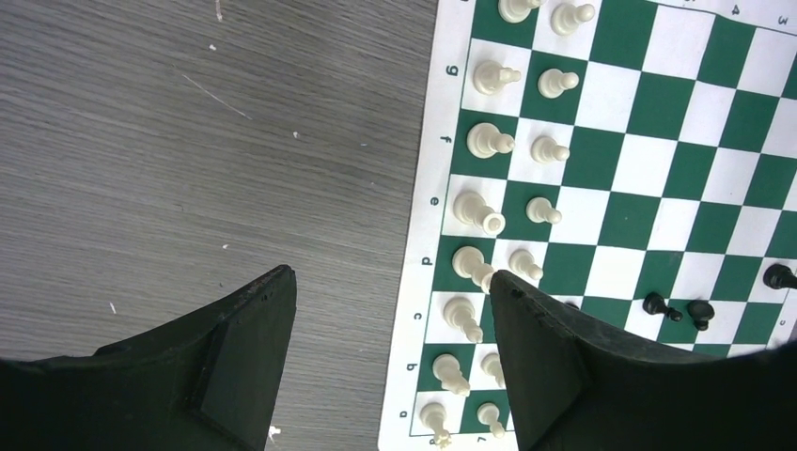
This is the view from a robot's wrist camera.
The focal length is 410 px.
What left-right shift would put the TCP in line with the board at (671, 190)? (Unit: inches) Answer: right by 7.3 in
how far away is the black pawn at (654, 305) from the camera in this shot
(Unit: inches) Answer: 11.3 in
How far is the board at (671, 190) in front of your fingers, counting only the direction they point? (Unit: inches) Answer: 4.4 in
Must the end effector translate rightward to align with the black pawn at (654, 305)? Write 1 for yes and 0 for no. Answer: 1
